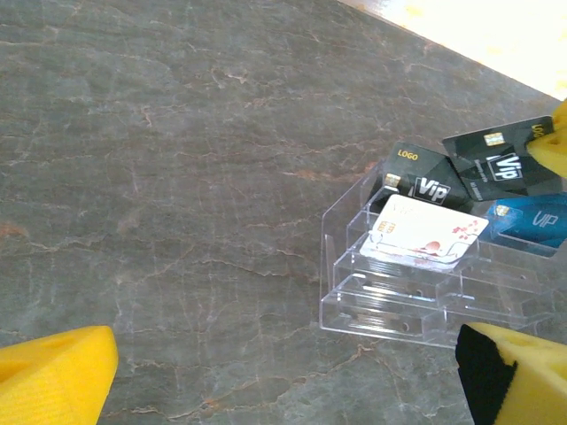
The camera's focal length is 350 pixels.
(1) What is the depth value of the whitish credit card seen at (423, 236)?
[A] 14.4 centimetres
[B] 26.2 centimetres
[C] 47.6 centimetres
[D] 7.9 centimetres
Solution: [B] 26.2 centimetres
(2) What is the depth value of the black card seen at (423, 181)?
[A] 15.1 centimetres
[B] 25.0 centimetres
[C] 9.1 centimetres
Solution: [B] 25.0 centimetres
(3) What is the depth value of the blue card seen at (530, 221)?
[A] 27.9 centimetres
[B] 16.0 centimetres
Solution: [A] 27.9 centimetres
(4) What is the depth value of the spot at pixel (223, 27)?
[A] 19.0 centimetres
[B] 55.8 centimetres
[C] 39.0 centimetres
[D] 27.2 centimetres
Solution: [C] 39.0 centimetres
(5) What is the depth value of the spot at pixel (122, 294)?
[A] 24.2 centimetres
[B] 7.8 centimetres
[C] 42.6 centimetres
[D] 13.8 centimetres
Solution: [A] 24.2 centimetres
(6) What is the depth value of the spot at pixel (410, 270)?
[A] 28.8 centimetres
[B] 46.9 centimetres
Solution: [A] 28.8 centimetres
